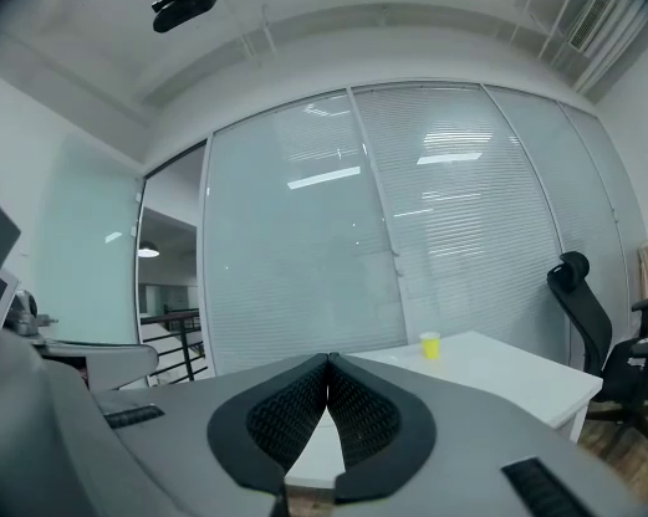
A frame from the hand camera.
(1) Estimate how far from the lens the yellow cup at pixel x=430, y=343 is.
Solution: ~52.9 centimetres
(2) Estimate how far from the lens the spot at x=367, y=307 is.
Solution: ~81.7 centimetres
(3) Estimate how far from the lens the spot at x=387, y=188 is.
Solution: ~87.7 centimetres
